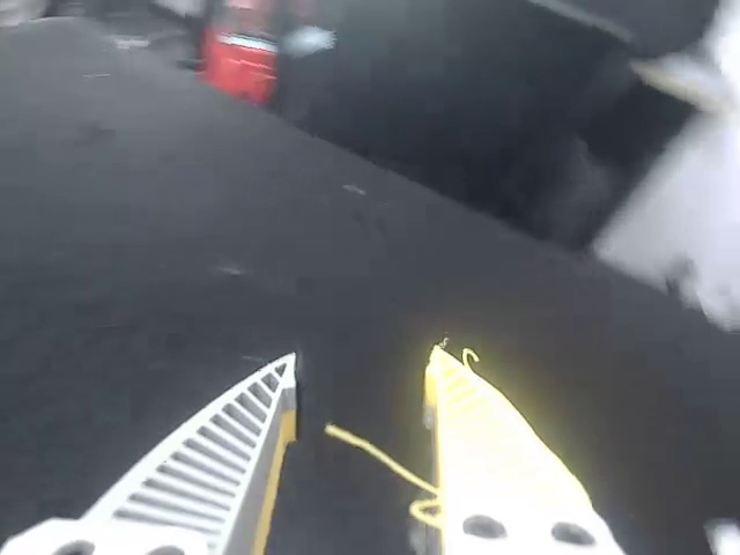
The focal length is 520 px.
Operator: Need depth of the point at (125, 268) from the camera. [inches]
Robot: 12.3 inches.
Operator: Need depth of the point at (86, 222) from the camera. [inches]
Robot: 13.1 inches.
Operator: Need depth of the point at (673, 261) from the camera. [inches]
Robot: 58.9 inches.
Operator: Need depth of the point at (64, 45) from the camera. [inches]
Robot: 19.2 inches.
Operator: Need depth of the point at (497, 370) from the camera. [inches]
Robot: 13.0 inches.
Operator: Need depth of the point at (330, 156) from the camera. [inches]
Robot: 18.2 inches.
